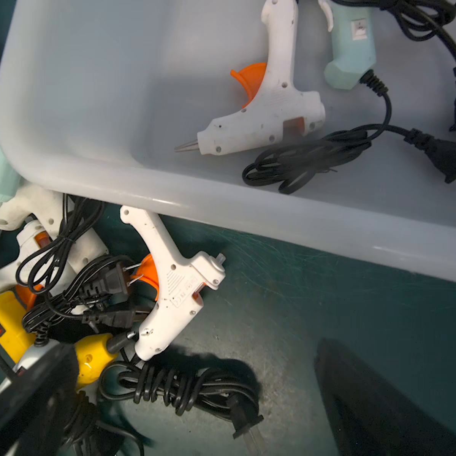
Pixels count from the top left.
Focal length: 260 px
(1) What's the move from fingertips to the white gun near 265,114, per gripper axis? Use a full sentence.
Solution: The arm brings its fingertips to the white gun near 265,114 by translating the gripper 5.6 cm to the right, 6.6 cm up and 16.5 cm forward.
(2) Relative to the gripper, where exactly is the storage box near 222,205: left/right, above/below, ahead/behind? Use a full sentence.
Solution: From the current fingertip position, the storage box near 222,205 is reached by moving 0.9 cm to the right, 4.1 cm up and 4.6 cm forward.
